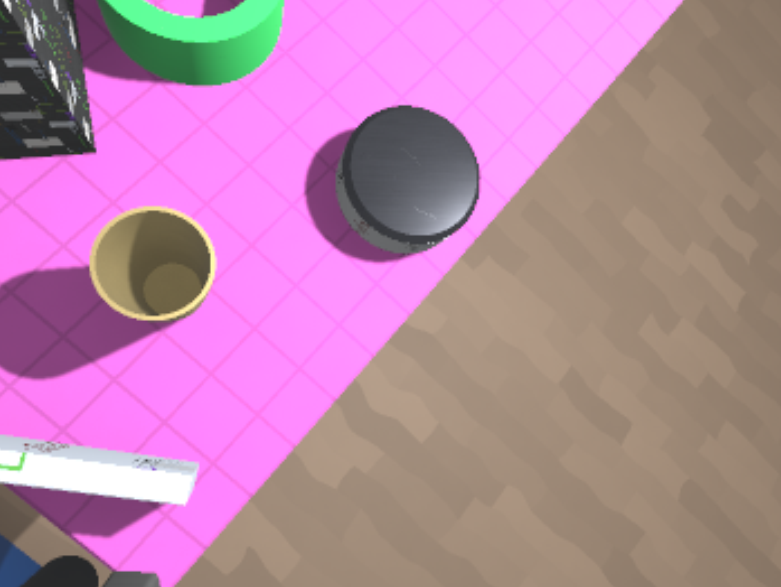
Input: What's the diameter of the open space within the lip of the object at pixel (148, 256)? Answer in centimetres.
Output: 4.7cm.
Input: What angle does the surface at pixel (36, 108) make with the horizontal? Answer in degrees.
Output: 90 deg.
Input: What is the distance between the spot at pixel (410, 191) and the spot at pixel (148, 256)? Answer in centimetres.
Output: 14.7cm.
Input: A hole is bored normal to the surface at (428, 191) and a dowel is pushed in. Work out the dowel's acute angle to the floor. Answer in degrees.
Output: 90 deg.
